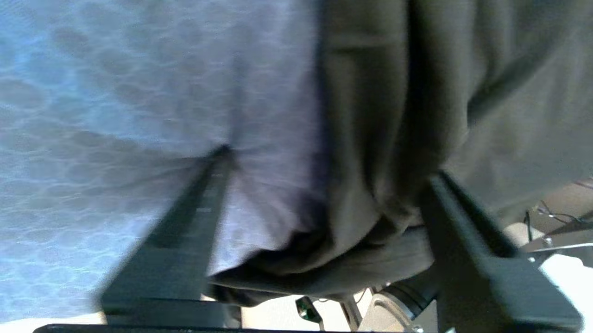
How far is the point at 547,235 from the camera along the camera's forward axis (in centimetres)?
32.8

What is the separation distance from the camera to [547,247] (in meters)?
0.312

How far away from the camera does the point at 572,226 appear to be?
327 mm

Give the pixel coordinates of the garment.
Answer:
(384, 139)

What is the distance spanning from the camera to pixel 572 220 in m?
0.335
